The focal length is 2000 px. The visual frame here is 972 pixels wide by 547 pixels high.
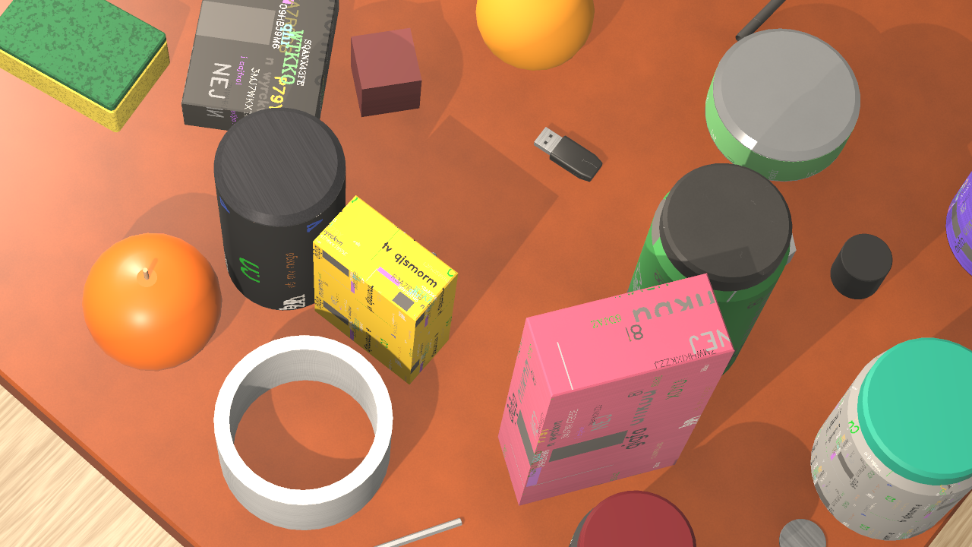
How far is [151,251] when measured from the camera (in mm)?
1036

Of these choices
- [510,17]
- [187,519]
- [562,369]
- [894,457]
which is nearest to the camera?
[562,369]

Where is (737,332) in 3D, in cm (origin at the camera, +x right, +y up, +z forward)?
(12.9, -3.0, 102.3)

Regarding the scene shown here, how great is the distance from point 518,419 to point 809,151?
248 mm

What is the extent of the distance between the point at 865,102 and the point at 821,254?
10.3 centimetres

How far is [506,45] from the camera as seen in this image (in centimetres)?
112.6

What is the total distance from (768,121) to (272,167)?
0.30 m

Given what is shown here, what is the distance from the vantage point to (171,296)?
1.03 m

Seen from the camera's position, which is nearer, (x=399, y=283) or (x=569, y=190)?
(x=399, y=283)

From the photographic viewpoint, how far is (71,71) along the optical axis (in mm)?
1109

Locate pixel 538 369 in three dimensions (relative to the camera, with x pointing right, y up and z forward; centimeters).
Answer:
(2.4, -4.4, 91.8)

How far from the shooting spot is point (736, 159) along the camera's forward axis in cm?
114.1

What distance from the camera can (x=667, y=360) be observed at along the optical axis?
91.2cm

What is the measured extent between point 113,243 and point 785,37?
0.40m

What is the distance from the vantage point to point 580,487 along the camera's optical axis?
106.6 cm

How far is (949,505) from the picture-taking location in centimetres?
101.8

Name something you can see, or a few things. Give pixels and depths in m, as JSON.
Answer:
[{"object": "cube", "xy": [386, 72], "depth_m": 1.121}]

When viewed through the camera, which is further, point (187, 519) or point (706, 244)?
point (187, 519)
